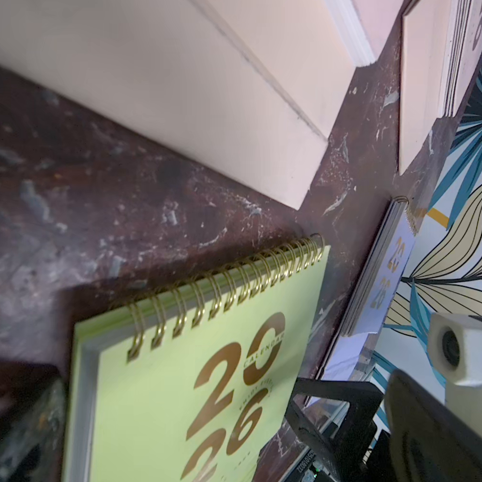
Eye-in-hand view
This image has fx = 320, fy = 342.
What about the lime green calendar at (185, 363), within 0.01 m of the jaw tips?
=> No.
